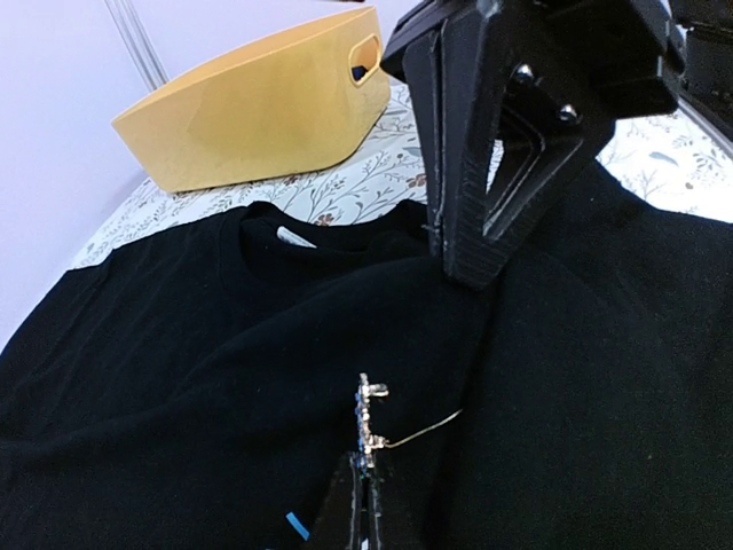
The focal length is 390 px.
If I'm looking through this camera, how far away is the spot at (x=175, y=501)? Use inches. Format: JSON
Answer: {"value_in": 5.7}
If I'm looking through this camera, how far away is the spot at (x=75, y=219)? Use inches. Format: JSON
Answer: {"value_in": 17.7}
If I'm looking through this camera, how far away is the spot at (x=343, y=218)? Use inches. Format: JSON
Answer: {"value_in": 10.9}
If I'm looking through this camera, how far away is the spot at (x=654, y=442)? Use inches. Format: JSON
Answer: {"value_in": 4.1}
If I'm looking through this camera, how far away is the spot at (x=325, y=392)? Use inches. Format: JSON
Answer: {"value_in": 6.4}
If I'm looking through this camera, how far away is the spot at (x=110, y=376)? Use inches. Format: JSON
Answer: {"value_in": 8.7}
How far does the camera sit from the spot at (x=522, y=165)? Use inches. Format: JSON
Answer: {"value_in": 4.9}
